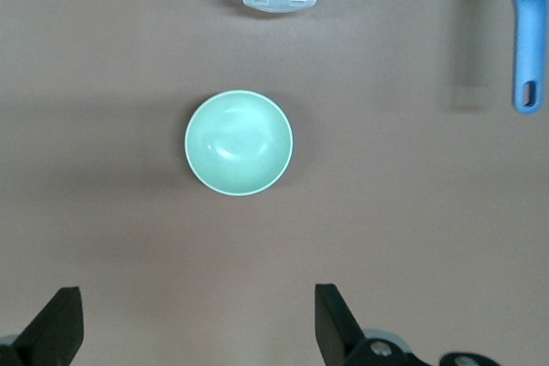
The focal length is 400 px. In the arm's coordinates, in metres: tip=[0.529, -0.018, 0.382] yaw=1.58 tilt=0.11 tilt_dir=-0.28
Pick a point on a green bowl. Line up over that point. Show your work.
Green bowl: pixel (239, 136)
Spot straight below the gripper: (222, 132)
Gap right in the image ≈ 0.022 m
Gap up in the image ≈ -0.006 m
Image right, in the arm's axes = (cos(yaw), sin(yaw)) = (cos(1.58), sin(1.58)) = (-0.009, 1.000)
Image up, in the arm's axes = (-sin(yaw), cos(yaw)) = (-1.000, -0.009)
Move = gap right · image right + gap up · image up = 0.022 · (-0.009, 1.000) + (-0.006) · (-1.000, -0.009) = (0.006, 0.022) m
Goal = tip + move = (0.529, -0.018) + (0.006, 0.022) = (0.535, 0.004) m
Length of the move = √(0.006² + 0.022²) = 0.023 m
Lined up before moving (within 0.02 m)? 0.023 ≥ 0.02, so no
